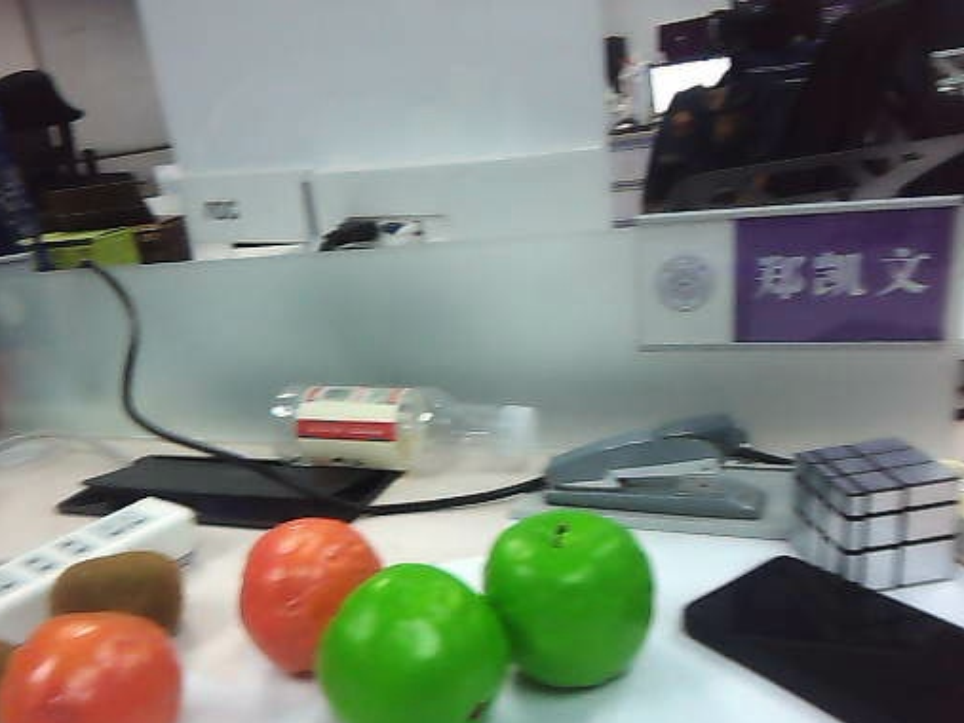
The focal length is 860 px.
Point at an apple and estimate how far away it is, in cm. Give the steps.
Location: (565, 575)
Opposite edges: (569, 510), (569, 685)
Size in pixels = 685 - 510 = 175 px
Physical size ≈ 7.9 cm
Distance from the camera = focal length × physical size / size in pixels = 860 × 7.9 / 175 = 38.8 cm
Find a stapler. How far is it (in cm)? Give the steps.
Location: (683, 476)
Opposite edges: (665, 527), (673, 423)
Size in pixels = √((673 - 665)² + (527 - 423)²) = 104 px
Physical size ≈ 6.4 cm
Distance from the camera = focal length × physical size / size in pixels = 860 × 6.4 / 104 = 52.9 cm
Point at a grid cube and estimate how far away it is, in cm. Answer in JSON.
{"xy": [873, 503], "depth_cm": 41.9}
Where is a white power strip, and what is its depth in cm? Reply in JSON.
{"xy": [4, 604], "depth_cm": 49.1}
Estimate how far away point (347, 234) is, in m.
0.814
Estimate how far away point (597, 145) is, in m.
0.684
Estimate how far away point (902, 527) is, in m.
0.425
